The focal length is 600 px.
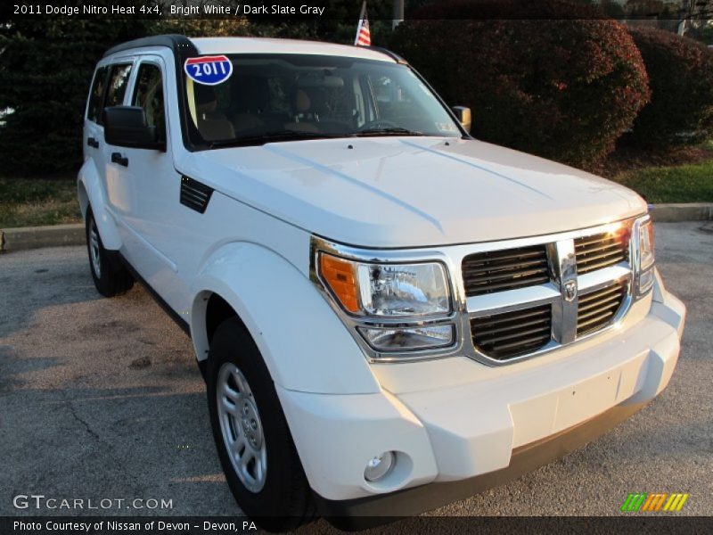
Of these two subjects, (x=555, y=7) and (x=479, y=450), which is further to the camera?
(x=555, y=7)

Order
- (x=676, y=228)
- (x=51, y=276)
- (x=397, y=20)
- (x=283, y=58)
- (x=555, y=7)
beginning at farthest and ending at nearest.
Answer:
1. (x=397, y=20)
2. (x=555, y=7)
3. (x=676, y=228)
4. (x=51, y=276)
5. (x=283, y=58)

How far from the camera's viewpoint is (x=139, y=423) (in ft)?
10.5

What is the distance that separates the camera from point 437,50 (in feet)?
32.1

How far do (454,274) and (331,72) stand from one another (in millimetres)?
2139

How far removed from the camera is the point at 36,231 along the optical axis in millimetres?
6941

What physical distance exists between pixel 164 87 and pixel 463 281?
222 cm

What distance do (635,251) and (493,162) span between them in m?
0.74

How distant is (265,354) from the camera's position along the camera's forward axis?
6.57 feet

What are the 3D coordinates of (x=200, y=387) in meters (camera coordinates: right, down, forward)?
(-0.93, 0.71, 3.57)

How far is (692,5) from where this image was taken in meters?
22.2

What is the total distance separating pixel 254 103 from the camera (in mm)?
3238

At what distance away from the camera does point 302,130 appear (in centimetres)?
321

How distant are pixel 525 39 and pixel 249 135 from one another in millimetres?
7244

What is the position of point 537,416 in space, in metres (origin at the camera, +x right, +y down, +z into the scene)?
(0.59, 0.49, 1.96)

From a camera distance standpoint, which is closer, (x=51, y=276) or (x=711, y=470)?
(x=711, y=470)

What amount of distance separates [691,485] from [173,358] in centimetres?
301

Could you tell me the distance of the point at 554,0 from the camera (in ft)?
32.6

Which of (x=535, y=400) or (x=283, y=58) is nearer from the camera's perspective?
(x=535, y=400)

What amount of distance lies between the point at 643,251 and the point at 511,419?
1117mm

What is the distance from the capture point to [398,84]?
3.92m

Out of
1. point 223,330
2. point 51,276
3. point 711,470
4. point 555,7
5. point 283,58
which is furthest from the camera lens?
point 555,7

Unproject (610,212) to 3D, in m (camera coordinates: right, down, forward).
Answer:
(0.98, -0.21, 2.33)
